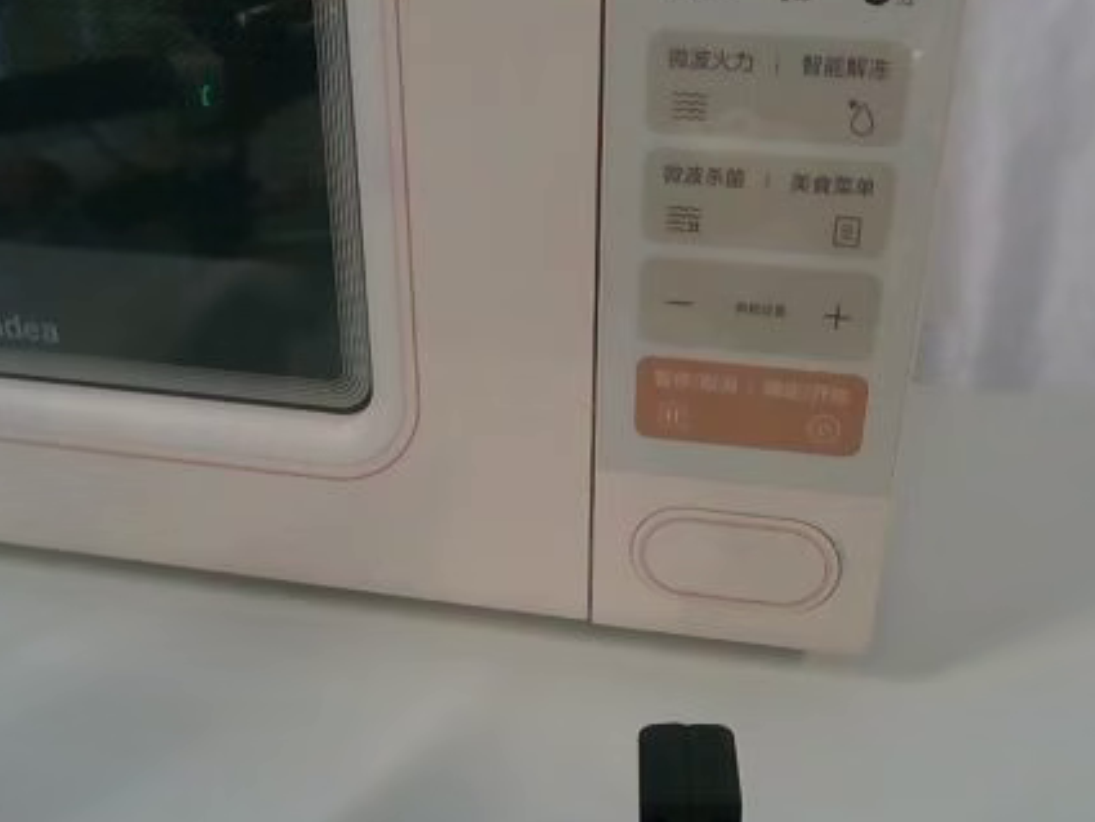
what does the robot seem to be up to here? probably operating the microwave
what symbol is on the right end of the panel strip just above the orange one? a plus sign
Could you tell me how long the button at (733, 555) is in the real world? Estimated 0.058 m.
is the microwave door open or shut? the microwave door is shut.
